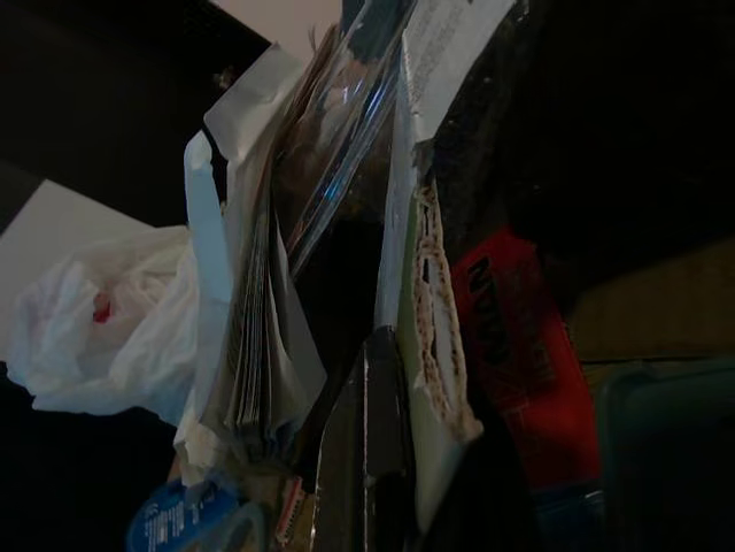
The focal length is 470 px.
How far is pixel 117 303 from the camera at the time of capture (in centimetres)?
80.0

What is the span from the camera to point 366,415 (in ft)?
0.235

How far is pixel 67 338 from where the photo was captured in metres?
0.749

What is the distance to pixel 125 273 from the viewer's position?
829mm

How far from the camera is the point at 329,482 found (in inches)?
2.82

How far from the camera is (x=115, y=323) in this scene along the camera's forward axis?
776 millimetres
